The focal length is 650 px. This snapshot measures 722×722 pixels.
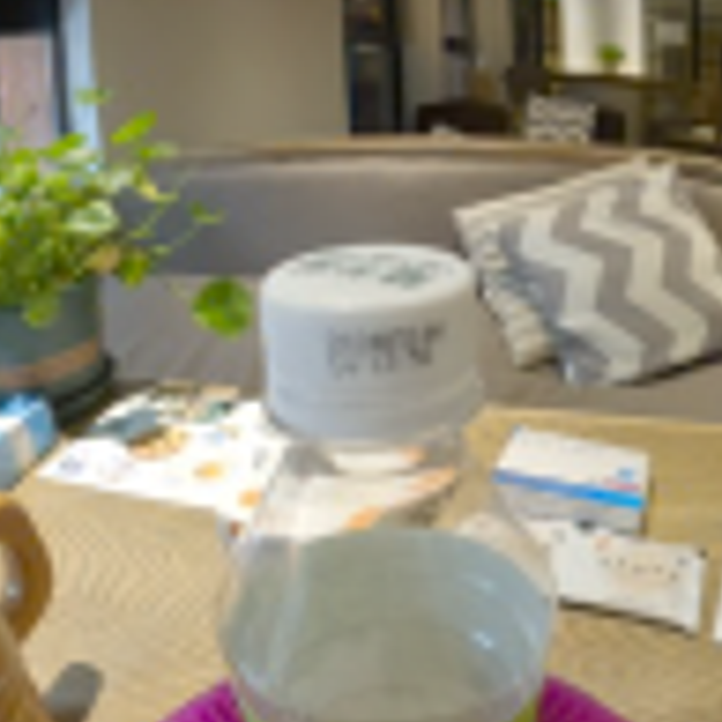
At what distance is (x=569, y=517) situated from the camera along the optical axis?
0.370 metres

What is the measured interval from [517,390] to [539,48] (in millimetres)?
5612

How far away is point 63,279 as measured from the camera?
0.492m

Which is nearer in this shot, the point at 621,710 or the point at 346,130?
the point at 621,710

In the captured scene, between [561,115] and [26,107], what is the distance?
2.988m

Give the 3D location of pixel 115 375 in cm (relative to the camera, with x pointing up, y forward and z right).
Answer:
(-1.1, 58.5, -23.2)

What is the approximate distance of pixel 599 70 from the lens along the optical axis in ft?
14.349

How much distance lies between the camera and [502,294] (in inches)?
46.91

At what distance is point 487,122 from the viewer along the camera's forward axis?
12.293 feet

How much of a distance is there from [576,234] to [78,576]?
0.997 metres

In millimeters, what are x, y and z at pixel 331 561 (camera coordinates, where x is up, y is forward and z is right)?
(-27, 85, -4)

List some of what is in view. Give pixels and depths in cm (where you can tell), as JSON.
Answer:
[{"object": "zigzag cushion", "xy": [628, 271], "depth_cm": 103.2}, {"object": "light wooden table", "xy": [152, 584], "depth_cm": 34.4}, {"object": "potted green plant", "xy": [26, 234], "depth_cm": 45.7}, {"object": "clear plastic bottle", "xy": [390, 636]}]

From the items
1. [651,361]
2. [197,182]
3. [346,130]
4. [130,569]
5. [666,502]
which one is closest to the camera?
[130,569]

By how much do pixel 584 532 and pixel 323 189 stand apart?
4.054 ft

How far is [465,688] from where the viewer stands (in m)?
0.083

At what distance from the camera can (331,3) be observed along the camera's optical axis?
3.098 m

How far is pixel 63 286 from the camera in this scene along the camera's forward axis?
49.4 centimetres

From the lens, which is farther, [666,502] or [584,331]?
[584,331]
